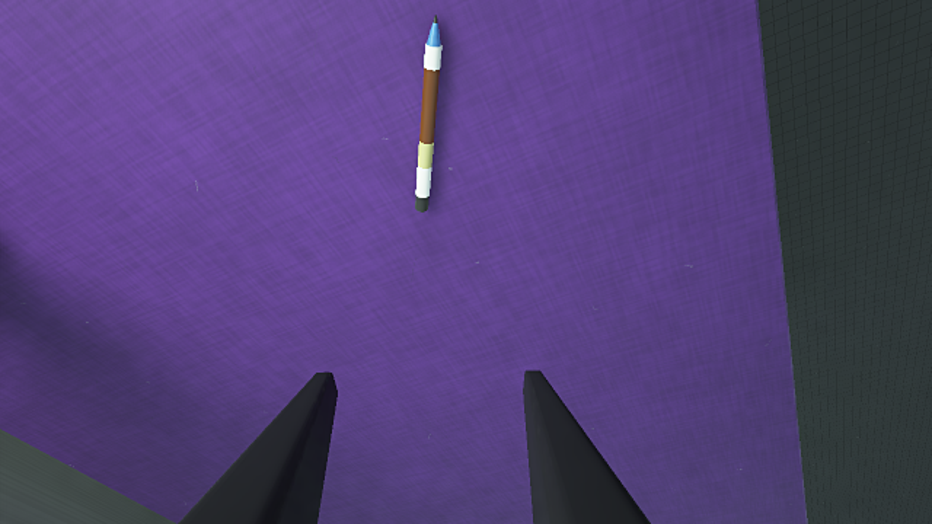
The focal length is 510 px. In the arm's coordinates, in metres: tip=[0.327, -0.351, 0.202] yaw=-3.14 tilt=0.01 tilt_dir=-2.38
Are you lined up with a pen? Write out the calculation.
Pen: pixel (428, 117)
Where the gripper would land: (444, 112)
Error right in the image ≈ -0.007 m
Error up in the image ≈ 0.001 m
Image right, in the arm's axes = (cos(yaw), sin(yaw)) = (cos(-3.14), sin(-3.14)) = (-1.000, -0.002)
Image up, in the arm's axes = (-sin(yaw), cos(yaw)) = (0.002, -1.000)
Move = error right × image right + error up × image up = -0.007 × (-1.000, -0.002) + 0.001 × (0.002, -1.000) = (0.007, -0.001) m
Target = tip + move = (0.327, -0.351) + (0.007, -0.001) = (0.334, -0.352) m
Length of the move = √(0.007² + (-0.001)²) = 0.007 m
Lined up (within 0.02 m)? 0.007 < 0.02, so yes
